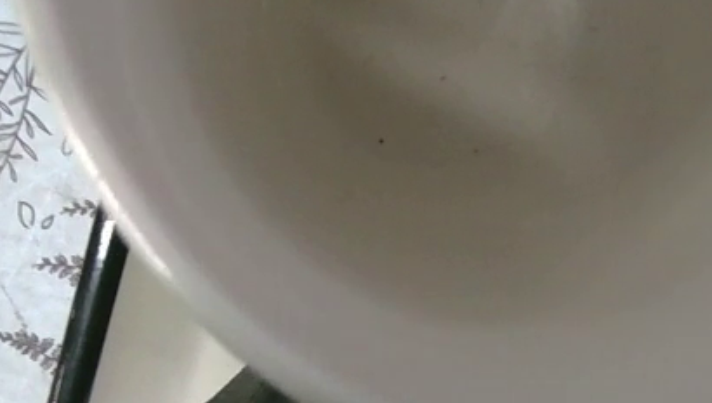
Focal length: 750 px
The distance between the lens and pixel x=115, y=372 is 14.4 cm.
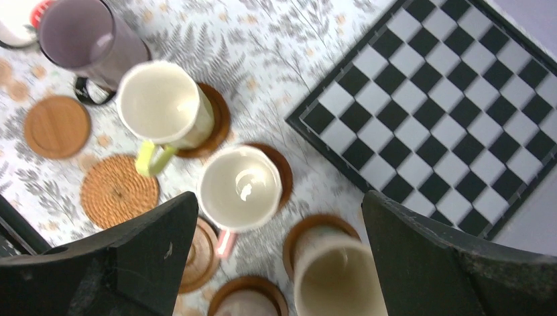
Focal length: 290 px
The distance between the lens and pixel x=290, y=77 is 41.8 cm.
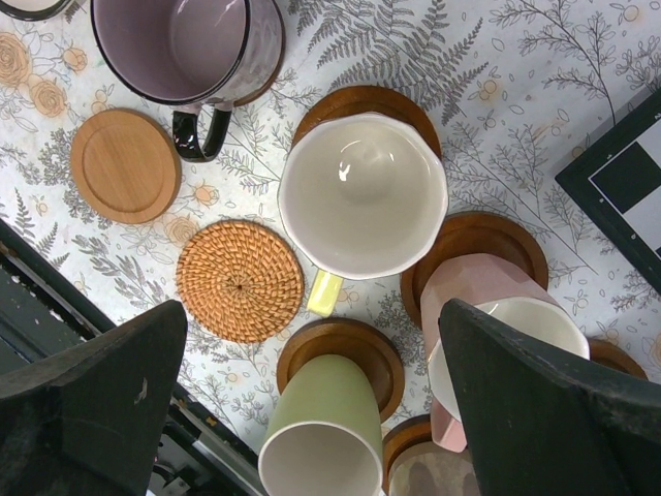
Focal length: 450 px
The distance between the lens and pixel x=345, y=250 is 24.5 cm.
